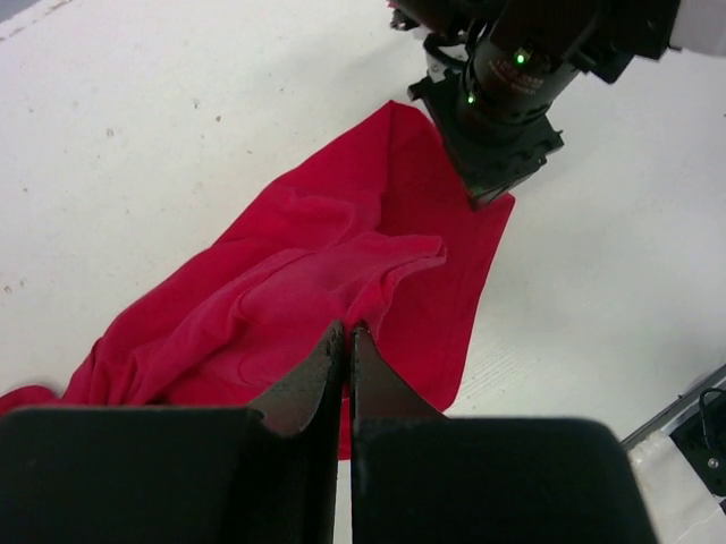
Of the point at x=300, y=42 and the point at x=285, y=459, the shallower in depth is the point at x=285, y=459.
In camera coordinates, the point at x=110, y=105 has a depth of 440 millimeters.
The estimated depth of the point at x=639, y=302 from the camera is 440 millimeters.
